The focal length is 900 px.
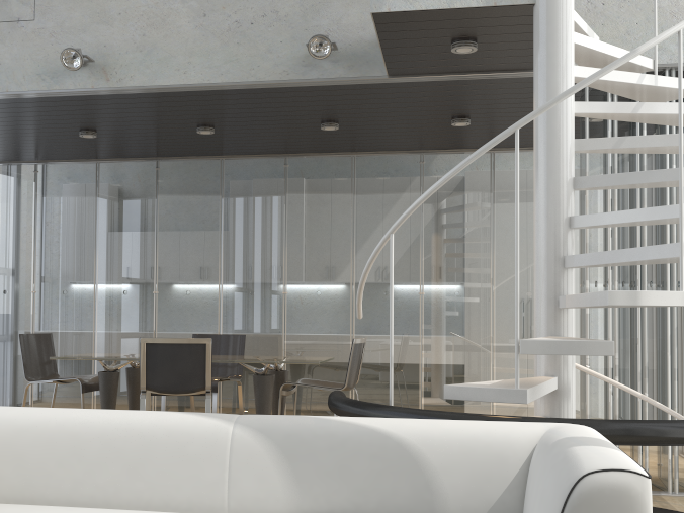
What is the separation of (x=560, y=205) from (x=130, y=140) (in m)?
4.75

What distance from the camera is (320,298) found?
28.8 feet

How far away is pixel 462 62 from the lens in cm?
575

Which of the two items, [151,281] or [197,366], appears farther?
[151,281]

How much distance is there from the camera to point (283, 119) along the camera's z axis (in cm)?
735

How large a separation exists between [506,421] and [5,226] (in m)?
7.12

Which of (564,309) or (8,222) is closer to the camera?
(564,309)

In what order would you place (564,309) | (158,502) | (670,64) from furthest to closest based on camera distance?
(670,64), (564,309), (158,502)

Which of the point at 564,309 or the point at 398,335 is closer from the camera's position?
the point at 564,309

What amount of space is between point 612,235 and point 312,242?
3.52 m

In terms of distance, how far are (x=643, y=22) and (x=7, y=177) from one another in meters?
6.43

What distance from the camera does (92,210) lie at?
917 centimetres

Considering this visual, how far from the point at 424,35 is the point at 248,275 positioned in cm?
421

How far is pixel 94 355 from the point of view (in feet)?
24.8

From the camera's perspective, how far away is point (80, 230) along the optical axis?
916 cm

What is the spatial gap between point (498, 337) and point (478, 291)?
0.47m

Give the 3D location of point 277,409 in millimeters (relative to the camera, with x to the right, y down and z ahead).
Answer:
(-554, 1317, 7680)

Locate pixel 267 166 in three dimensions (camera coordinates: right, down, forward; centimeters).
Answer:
(-74, -90, 893)

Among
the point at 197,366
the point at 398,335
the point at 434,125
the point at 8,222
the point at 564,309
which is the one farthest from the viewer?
the point at 8,222

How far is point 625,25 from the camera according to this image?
590cm

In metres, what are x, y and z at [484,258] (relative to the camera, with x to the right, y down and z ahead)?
(1.34, 0.02, 8.65)

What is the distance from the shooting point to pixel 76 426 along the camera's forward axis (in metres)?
3.30

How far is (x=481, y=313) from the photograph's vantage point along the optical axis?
28.3 feet
